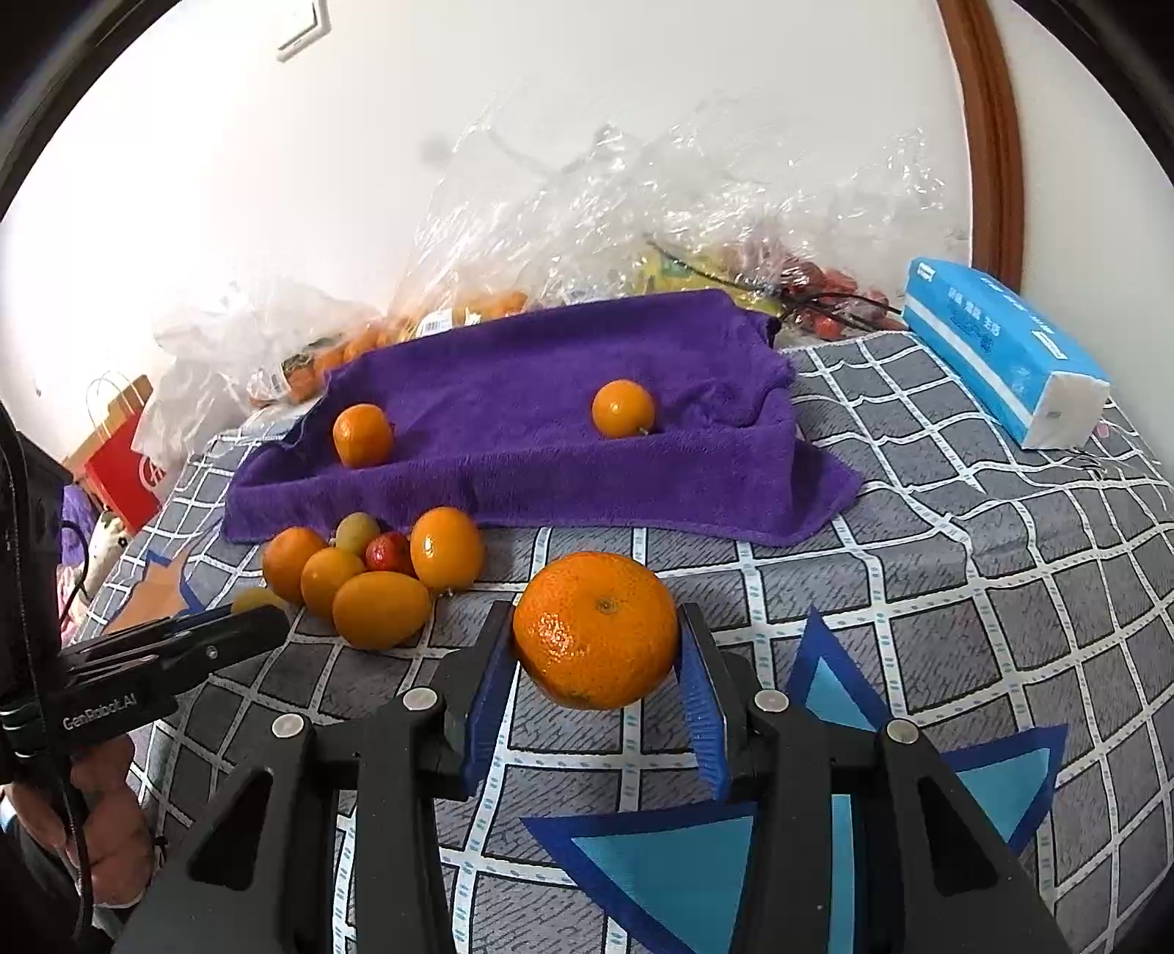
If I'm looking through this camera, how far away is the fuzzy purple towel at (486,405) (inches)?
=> About 11.9 inches.
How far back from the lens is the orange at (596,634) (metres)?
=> The orange at (596,634) sits about 0.099 metres away.
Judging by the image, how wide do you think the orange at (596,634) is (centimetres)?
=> Somewhere near 4.1 centimetres.
